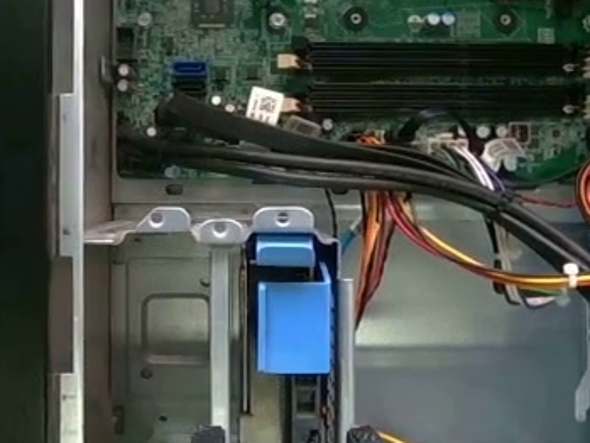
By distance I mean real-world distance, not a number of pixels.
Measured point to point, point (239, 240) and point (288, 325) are 1.1 inches apart.
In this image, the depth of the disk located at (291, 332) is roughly 7.6 inches.
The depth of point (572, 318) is 14.2 inches.
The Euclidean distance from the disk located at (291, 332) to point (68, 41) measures 4.0 inches.
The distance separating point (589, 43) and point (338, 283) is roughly 8.5 inches.
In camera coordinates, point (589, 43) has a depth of 13.3 inches.
